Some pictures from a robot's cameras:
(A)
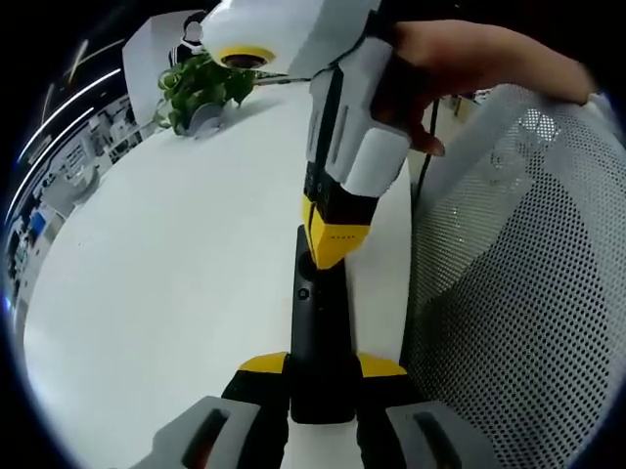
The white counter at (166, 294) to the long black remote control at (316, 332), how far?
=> The white counter at (166, 294) and the long black remote control at (316, 332) sit about 0.150 m from each other.
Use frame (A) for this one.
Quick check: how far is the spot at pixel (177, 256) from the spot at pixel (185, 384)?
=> The direct distance between the spot at pixel (177, 256) and the spot at pixel (185, 384) works out to 0.130 m.
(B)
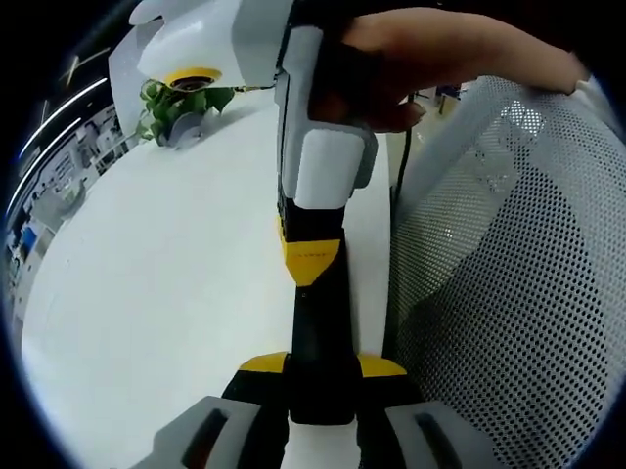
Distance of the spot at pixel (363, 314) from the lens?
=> The camera's distance to the spot at pixel (363, 314) comes out to 0.145 m.
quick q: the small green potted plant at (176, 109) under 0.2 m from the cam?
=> No
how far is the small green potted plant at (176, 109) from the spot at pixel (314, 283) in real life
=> The spot at pixel (314, 283) and the small green potted plant at (176, 109) are 0.612 m apart.
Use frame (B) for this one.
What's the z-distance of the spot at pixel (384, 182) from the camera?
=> The distance between the lens and the spot at pixel (384, 182) is 0.252 m.
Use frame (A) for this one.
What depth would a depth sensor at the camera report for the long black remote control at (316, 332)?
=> From where the picture was taken, the long black remote control at (316, 332) is about 0.113 m away.
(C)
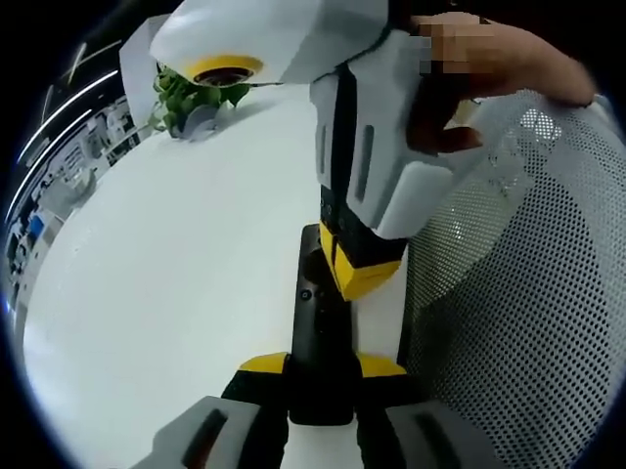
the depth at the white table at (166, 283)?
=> The z-distance from the camera to the white table at (166, 283) is 0.158 m.
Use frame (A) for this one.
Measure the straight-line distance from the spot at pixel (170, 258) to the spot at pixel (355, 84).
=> The spot at pixel (170, 258) and the spot at pixel (355, 84) sit about 0.223 m from each other.
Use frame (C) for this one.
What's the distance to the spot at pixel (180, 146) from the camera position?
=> Along the camera's viewing axis, the spot at pixel (180, 146) is 0.398 m out.
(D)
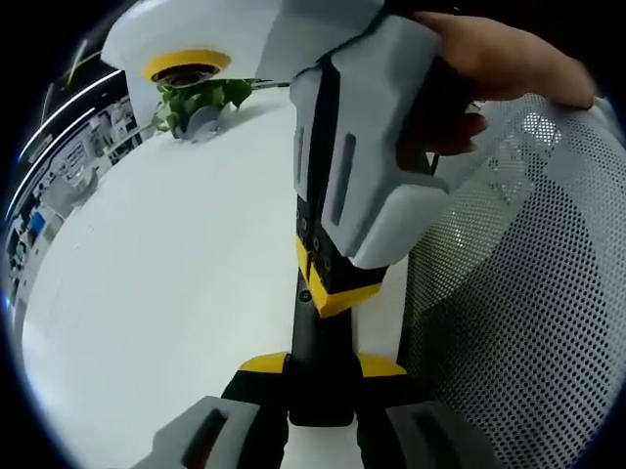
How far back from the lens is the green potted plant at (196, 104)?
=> Measured from the camera, the green potted plant at (196, 104) is 0.374 m away.
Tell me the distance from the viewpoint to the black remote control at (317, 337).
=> From the viewpoint of this photo, the black remote control at (317, 337) is 0.108 m away.
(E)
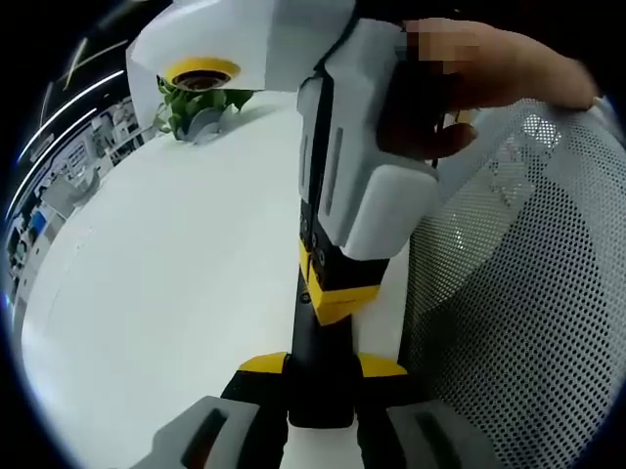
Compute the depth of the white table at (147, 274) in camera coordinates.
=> Along the camera's viewing axis, the white table at (147, 274) is 0.165 m out.
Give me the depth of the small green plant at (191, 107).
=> The picture puts the small green plant at (191, 107) at a depth of 0.380 m.
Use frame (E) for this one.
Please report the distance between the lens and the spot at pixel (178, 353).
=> The range from the camera to the spot at pixel (178, 353) is 0.120 m.
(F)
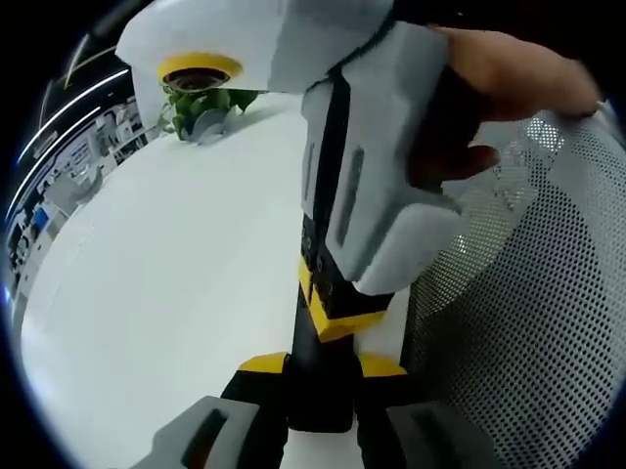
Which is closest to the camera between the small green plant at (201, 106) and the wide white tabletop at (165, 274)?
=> Of the small green plant at (201, 106) and the wide white tabletop at (165, 274), nearest the camera position is the wide white tabletop.
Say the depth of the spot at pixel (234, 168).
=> Relative to the camera, the spot at pixel (234, 168) sits at a depth of 0.302 m.
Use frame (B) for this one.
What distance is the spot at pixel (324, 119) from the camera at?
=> In camera coordinates, the spot at pixel (324, 119) has a depth of 0.051 m.
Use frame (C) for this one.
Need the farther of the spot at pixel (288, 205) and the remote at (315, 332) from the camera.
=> Of the spot at pixel (288, 205) and the remote at (315, 332), the one farther from the camera is the spot at pixel (288, 205).
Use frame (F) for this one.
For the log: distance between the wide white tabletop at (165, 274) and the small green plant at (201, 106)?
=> The direct distance between the wide white tabletop at (165, 274) and the small green plant at (201, 106) works out to 0.512 m.
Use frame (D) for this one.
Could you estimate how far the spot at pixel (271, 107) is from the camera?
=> The spot at pixel (271, 107) sits 0.575 m from the camera.
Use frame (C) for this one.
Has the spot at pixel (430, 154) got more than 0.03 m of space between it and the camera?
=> Yes
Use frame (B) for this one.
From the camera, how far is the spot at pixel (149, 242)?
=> The picture puts the spot at pixel (149, 242) at a depth of 0.191 m.
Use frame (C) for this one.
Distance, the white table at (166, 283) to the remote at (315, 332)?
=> The white table at (166, 283) and the remote at (315, 332) are 0.156 m apart.
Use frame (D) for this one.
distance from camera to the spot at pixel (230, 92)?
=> The spot at pixel (230, 92) has a depth from the camera of 0.424 m.
